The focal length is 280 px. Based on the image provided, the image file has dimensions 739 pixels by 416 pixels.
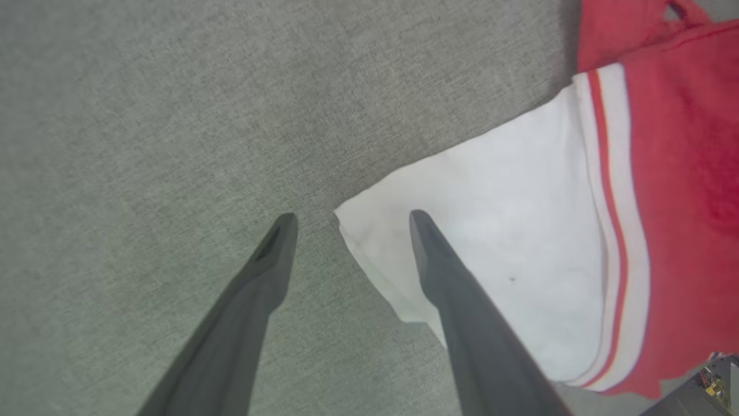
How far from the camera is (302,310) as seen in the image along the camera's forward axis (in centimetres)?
12.8

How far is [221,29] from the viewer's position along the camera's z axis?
4.64 inches

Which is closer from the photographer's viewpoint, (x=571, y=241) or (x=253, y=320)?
(x=253, y=320)

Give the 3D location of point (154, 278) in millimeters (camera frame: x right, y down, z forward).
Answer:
(-96, 36, 124)

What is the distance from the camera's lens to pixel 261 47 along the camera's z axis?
0.389 ft

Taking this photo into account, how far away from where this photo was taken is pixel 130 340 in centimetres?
12.6

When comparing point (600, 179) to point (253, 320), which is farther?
point (600, 179)

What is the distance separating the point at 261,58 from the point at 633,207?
7.04 inches

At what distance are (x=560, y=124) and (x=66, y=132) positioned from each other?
8.71 inches

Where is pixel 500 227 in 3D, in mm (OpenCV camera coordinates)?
(60, 13, 127)

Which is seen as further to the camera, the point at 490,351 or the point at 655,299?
the point at 655,299

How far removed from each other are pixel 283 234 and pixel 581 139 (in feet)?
0.440

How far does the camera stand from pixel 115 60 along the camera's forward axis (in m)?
0.118

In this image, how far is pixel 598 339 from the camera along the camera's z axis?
0.130 m

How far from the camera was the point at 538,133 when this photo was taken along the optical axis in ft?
0.408

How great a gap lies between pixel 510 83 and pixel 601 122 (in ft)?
0.141

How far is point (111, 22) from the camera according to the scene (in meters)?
0.117

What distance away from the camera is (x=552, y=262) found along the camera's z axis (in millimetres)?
129

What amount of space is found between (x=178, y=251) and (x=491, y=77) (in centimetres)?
15.9

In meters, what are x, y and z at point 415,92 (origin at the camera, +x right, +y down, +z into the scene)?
(0.021, -0.047, 0.122)

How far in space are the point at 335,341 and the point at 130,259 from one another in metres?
0.100
